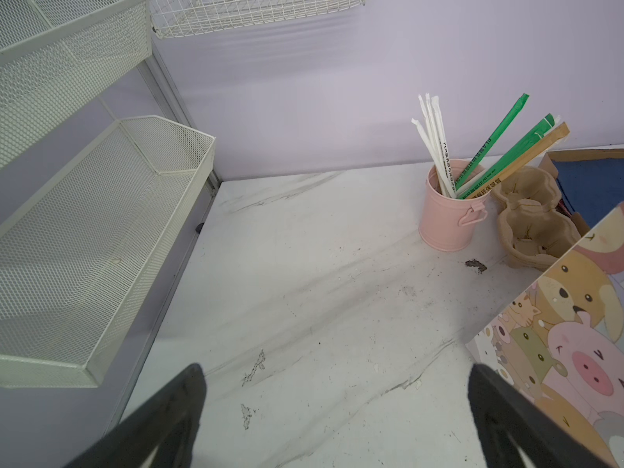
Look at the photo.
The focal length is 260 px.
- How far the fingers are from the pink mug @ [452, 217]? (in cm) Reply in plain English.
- The straight-line distance between the gripper tips and the pink mug @ [452, 217] is 35.9 centimeters.
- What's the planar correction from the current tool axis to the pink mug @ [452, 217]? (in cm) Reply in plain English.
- Aligning the claw with the pink mug @ [452, 217] in the gripper's own frame takes 17.6 centimeters to the right and 7.5 centimeters down.
